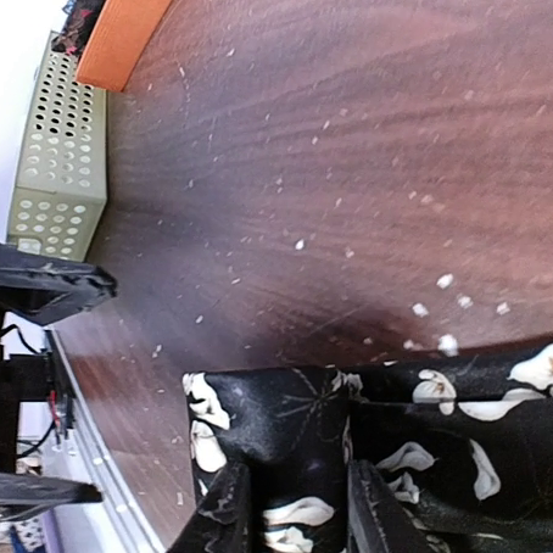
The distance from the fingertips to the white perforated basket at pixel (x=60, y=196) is 29.3cm.
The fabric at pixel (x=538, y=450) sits 5.7cm from the gripper's fingertips.
